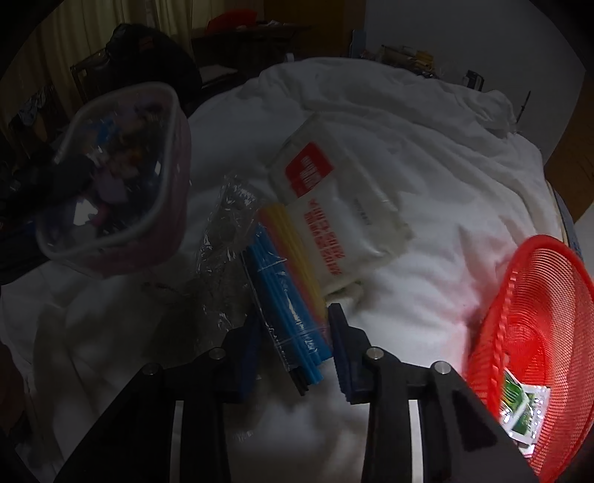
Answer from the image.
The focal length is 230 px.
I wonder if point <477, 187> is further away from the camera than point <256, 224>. yes
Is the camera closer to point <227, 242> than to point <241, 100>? yes
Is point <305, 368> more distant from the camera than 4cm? yes
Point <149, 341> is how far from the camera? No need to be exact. approximately 13cm
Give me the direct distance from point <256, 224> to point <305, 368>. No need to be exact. approximately 8cm
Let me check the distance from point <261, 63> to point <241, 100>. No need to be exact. approximately 138cm
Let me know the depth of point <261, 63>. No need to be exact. approximately 132cm
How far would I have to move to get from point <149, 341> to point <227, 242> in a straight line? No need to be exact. approximately 10cm
